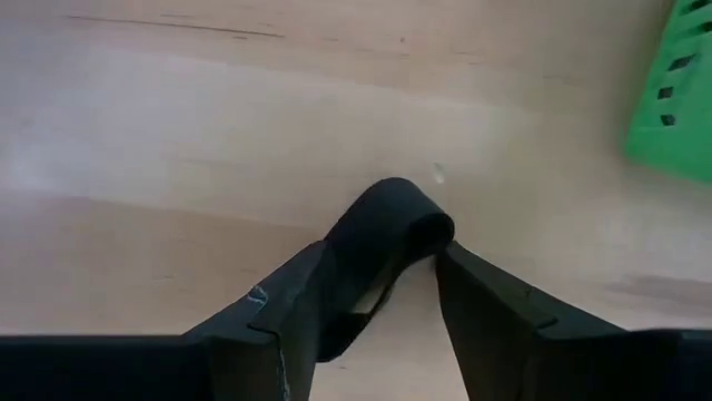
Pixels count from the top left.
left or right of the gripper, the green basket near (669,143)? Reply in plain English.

The lateral correction needed for the green basket near (669,143) is to the right.

